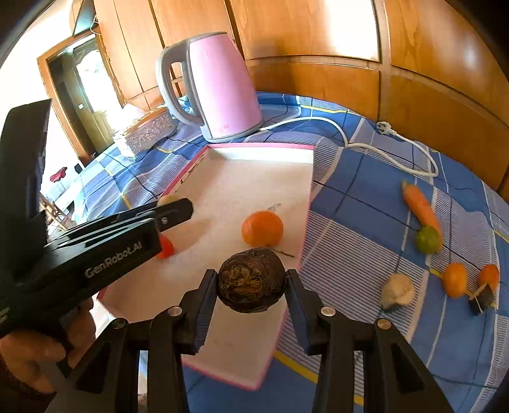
Would the orange @ <262, 228> need a longer hook than the dark brown round fruit @ <251, 280> to pull it in to the camera?
yes

Looking from the camera, should the label 'the orange @ <262, 228> is on the left of the small red fruit @ <166, 248>' be rejected?
yes

Under the rule 'ignore the dark brown round fruit @ <251, 280> unless it is the farther of it and the small red fruit @ <166, 248> from the lens', is the dark brown round fruit @ <251, 280> ignored?
yes

If the small red fruit @ <166, 248> tows the dark brown round fruit @ <251, 280> behind it, which way is the pair heading in the image, right or left?
left

